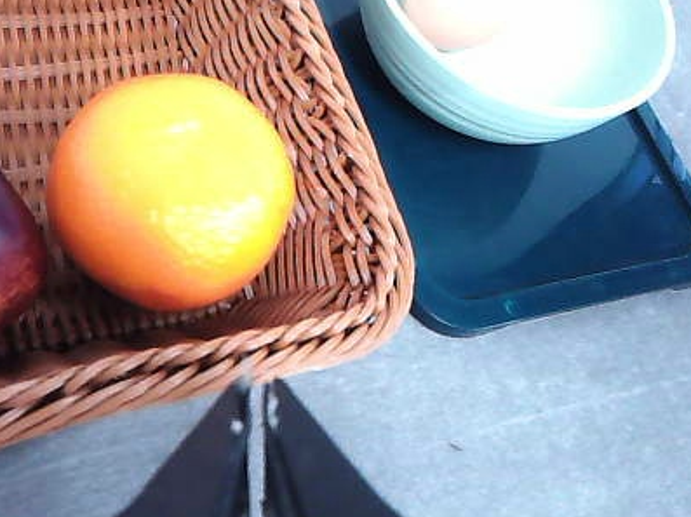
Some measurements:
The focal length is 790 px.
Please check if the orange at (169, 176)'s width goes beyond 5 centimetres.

Yes

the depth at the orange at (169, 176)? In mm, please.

228

